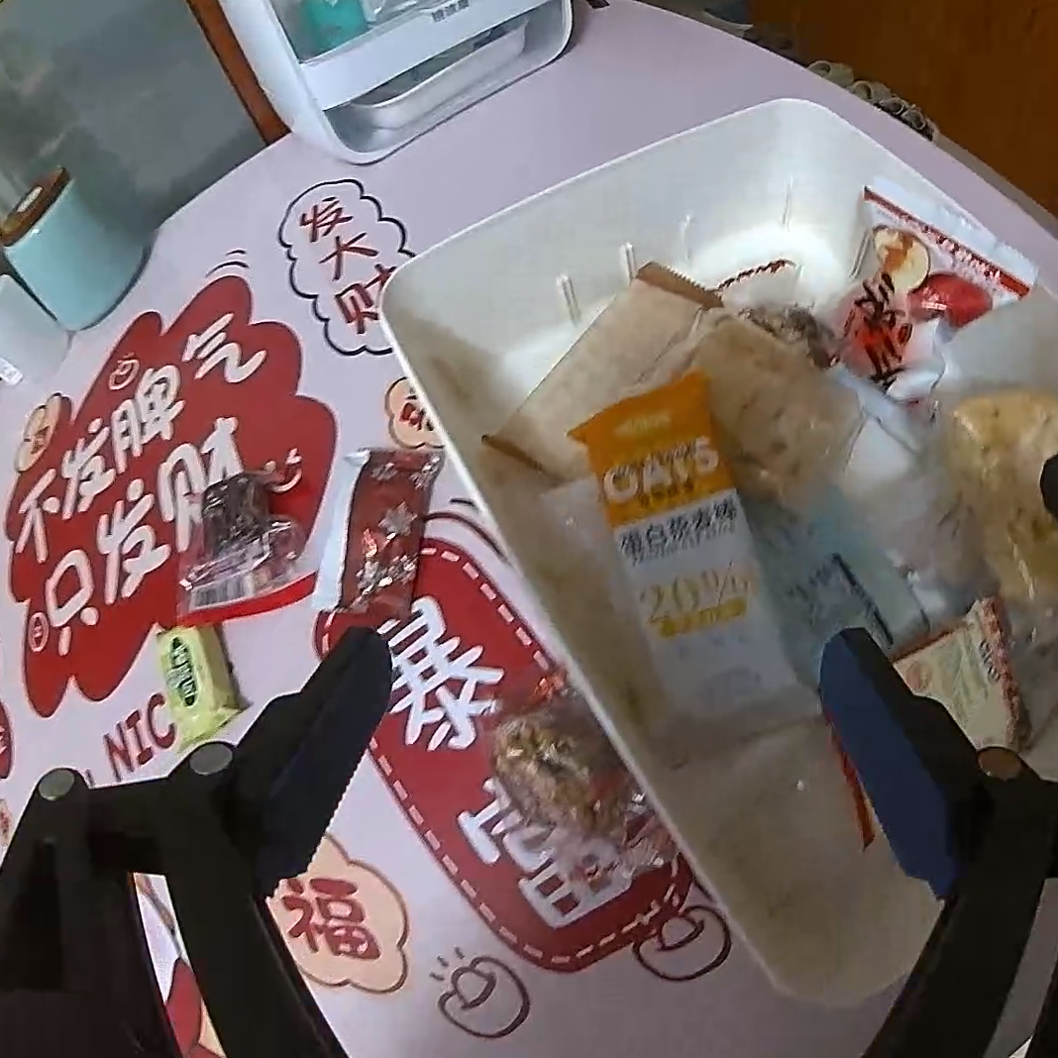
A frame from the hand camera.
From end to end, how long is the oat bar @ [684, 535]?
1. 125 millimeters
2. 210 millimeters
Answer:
1. 125 millimeters
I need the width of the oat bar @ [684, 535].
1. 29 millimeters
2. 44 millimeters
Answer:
2. 44 millimeters
